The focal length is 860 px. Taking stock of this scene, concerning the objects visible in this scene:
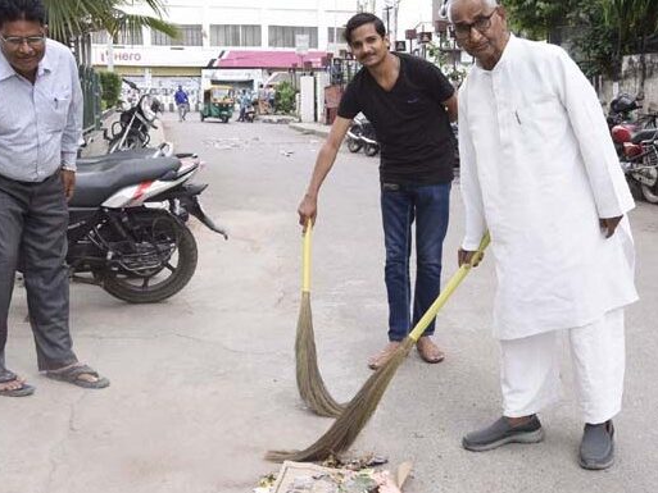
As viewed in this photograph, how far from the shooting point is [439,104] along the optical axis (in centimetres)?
416

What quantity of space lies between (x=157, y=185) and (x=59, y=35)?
24.6 ft

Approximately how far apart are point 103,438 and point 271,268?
136 inches

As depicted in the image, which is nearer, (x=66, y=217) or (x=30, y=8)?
(x=30, y=8)

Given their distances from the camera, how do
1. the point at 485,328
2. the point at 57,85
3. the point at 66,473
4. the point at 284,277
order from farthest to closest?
the point at 284,277 → the point at 485,328 → the point at 57,85 → the point at 66,473

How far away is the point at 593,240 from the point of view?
3137mm

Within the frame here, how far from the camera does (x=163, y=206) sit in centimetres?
548

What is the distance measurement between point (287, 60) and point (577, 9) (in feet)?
160

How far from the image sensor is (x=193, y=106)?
197 ft

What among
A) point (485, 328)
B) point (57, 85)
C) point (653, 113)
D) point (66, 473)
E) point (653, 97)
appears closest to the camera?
point (66, 473)

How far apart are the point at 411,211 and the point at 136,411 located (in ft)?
5.41

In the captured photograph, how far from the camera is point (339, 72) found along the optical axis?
27432mm

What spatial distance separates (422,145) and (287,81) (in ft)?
131

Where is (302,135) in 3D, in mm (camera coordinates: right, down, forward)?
(-791, -3259, 25109)

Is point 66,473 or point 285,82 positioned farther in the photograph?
point 285,82

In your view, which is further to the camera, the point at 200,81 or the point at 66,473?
the point at 200,81

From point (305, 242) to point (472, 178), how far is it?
0.82m

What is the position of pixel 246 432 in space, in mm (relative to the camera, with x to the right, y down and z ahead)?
(-341, 773, 3558)

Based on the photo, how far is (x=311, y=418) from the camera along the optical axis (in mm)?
3713

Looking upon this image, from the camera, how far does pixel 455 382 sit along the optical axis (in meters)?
4.18

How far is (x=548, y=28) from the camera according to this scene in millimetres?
16395

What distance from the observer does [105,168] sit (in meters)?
5.33

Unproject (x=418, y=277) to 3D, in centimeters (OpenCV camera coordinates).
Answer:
(45, 16, 438)
